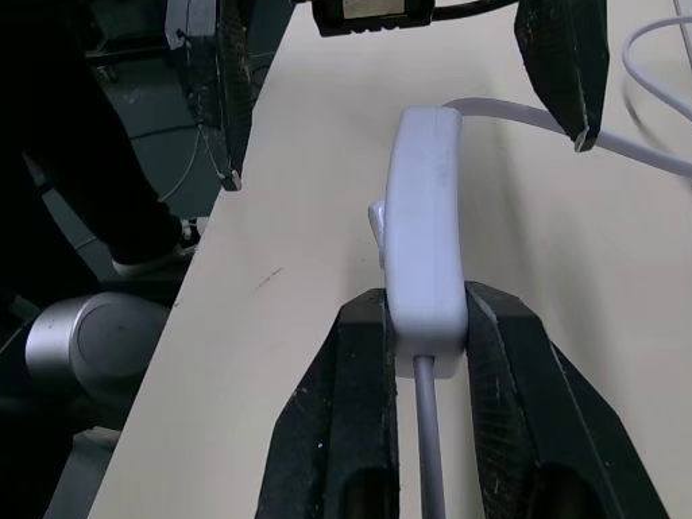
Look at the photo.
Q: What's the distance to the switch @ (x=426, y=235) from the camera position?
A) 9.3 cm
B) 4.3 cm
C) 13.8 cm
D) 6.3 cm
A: A) 9.3 cm
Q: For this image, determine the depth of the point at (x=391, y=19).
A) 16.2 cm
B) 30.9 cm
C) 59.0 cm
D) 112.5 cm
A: A) 16.2 cm
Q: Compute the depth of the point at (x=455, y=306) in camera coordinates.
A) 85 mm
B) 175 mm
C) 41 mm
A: A) 85 mm
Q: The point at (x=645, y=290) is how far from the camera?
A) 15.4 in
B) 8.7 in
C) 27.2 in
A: B) 8.7 in
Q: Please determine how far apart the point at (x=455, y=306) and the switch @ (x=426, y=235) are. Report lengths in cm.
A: 1.5 cm
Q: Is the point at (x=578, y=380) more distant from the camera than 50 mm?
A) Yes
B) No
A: A) Yes
